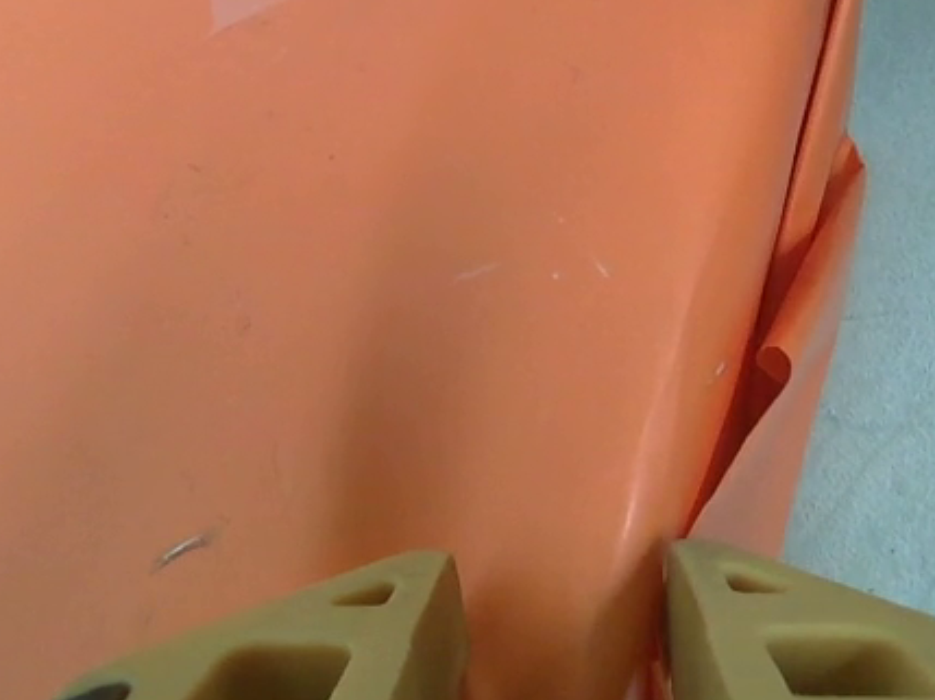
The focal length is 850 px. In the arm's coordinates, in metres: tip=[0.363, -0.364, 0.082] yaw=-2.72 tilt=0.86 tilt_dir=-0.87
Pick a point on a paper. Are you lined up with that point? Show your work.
Paper: pixel (406, 190)
Where the gripper would land if lowered straight down: (556, 581)
Error right in the picture: about -0.017 m
Error up in the picture: about 0.045 m
Picture right, in the arm's axes = (cos(yaw), sin(yaw)) = (cos(-2.72), sin(-2.72)) = (-0.912, -0.409)
Picture up, in the arm's axes = (-sin(yaw), cos(yaw)) = (0.409, -0.912)
Move = error right * picture right + error up * picture up = -0.017 * (-0.912, -0.409) + 0.045 * (0.409, -0.912) = (0.034, -0.034) m
Goal = tip + move = (0.363, -0.364) + (0.034, -0.034) = (0.397, -0.398) m
Distance to move = sqrt(0.034^2 + (-0.034)^2) = 0.048 m
Lined up (within 0.02 m)? 0.048 >= 0.02, so no
